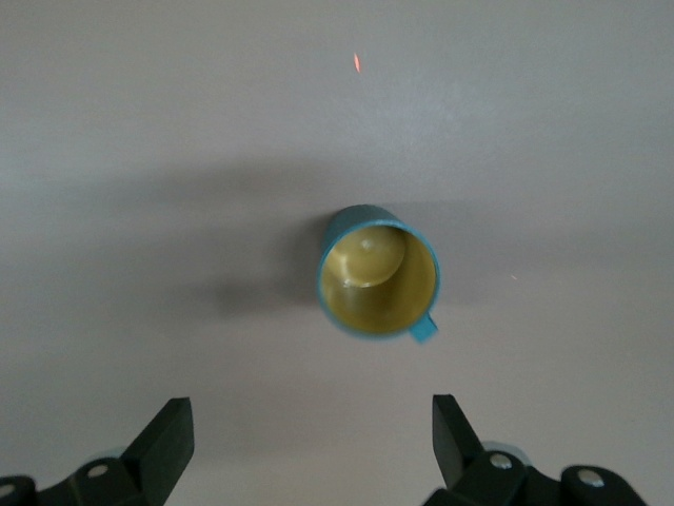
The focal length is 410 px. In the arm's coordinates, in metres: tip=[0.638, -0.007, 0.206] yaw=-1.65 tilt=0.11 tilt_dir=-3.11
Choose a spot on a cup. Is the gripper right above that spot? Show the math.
Cup: at (377, 279)
Where the gripper would land: (321, 270)
Gap right in the picture ≈ 0.049 m
Gap up in the picture ≈ -0.010 m
Picture right, in the arm's axes = (cos(yaw), sin(yaw)) = (cos(-1.65), sin(-1.65)) = (-0.079, -0.997)
Picture up, in the arm's axes = (-sin(yaw), cos(yaw)) = (0.997, -0.079)
Move = gap right × picture right + gap up × picture up = 0.049 × (-0.079, -0.997) + (-0.010) × (0.997, -0.079) = (-0.014, -0.048) m
Target = tip + move = (0.638, -0.007) + (-0.014, -0.048) = (0.624, -0.055) m
Distance to move = √((-0.014)² + (-0.048)²) = 0.050 m
Lined up (within 0.02 m)? 0.050 ≥ 0.02, so no
